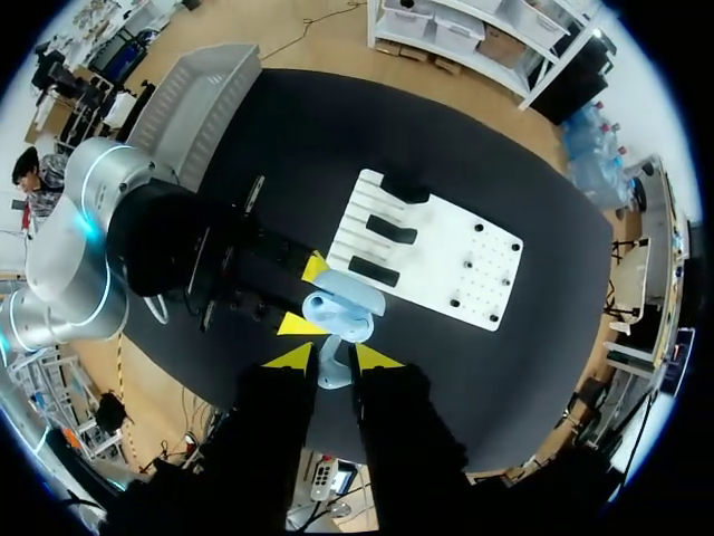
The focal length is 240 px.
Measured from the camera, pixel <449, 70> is 105 cm away.
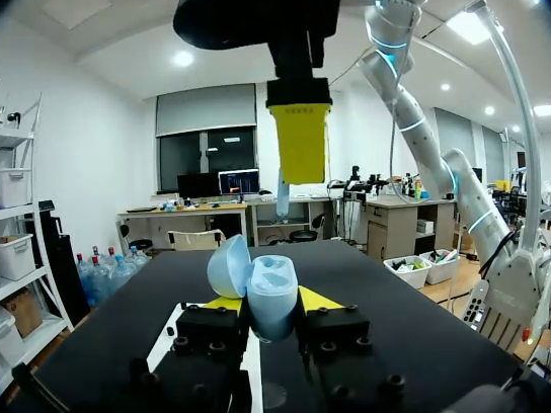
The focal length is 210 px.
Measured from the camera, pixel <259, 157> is 292 cm away.
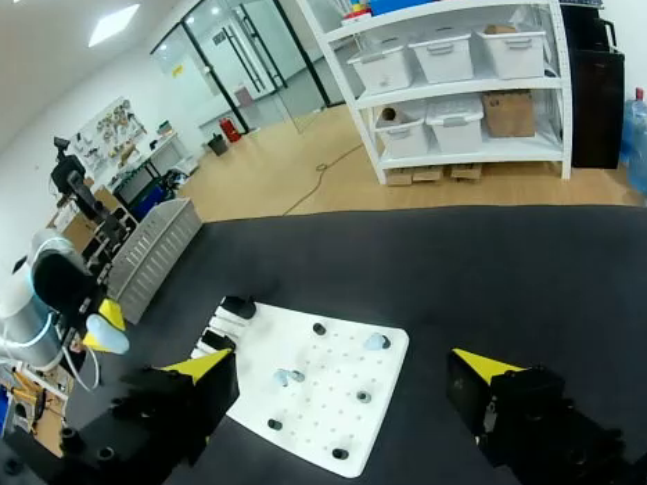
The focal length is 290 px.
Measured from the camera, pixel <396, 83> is 131 cm away.
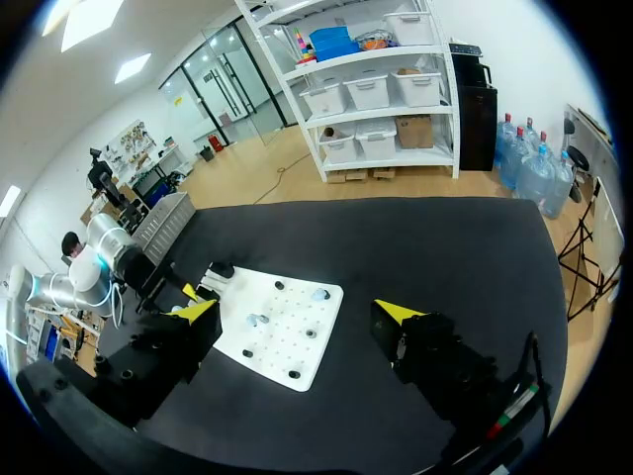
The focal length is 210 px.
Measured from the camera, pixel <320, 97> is 126 cm away.
